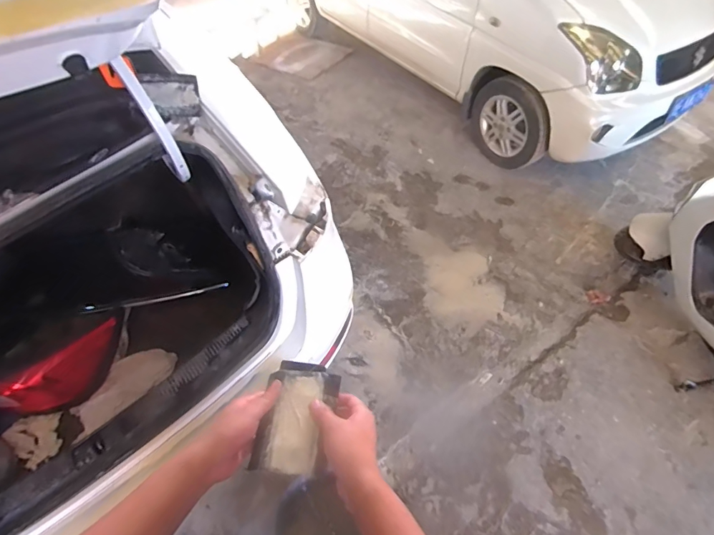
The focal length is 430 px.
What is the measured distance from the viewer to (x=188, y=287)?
4.270ft

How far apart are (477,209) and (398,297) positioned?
871 millimetres

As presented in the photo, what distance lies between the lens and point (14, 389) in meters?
1.094

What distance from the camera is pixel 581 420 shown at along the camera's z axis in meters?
1.785

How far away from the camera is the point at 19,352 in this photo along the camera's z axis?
3.746 ft

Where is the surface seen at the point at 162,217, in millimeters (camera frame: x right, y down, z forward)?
(-643, -165, 1456)

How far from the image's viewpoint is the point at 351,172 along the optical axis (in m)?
2.835

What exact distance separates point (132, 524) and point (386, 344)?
1562 millimetres

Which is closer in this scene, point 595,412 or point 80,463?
point 80,463

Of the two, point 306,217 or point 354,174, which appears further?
point 354,174

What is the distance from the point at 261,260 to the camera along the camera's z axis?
1057 mm

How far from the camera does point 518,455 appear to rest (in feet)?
5.484

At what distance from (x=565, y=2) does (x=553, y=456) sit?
2.153 meters

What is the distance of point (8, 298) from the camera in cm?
132.6

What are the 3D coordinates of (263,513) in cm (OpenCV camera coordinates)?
(-33.3, 88.2, 156.1)

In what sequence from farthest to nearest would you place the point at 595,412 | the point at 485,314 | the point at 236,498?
the point at 485,314 > the point at 595,412 > the point at 236,498

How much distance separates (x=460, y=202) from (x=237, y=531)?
80.60 inches

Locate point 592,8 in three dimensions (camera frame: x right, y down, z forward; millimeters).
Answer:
(1207, -1323, 2199)

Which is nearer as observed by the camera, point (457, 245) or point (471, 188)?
point (457, 245)

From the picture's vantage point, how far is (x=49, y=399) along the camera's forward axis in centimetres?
118.6

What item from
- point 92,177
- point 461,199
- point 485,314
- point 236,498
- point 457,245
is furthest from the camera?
point 461,199

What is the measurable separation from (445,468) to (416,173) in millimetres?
1821

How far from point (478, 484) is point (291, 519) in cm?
71.4
